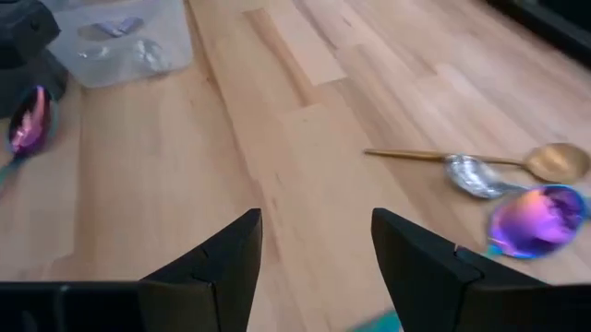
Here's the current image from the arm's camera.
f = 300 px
Distance between the spot at (118, 186) and the spot at (239, 100) please
(in centimetres) No need to be exact. Return JSON. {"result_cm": 14}
Depth of the spot at (118, 186) from the viewer? (in centimetres) No need to be exact. Return JSON. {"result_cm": 25}
Depth estimate for the spot at (239, 100), please. (in centimetres) No need to be exact. Return JSON. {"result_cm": 31}
20 cm — is the spot at (325, 193) closer than that to the camera? Return JSON. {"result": false}
Distance of the spot at (458, 199) from the lens? (in centimetres) No need to be exact. Return JSON. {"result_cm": 24}
From where this photo was taken, how far away is the spot at (128, 172)? (in centimetres) No need to be exact. Return JSON. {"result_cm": 26}
Is it more than 13 cm from the camera to the spot at (242, 202)? Return JSON. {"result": true}
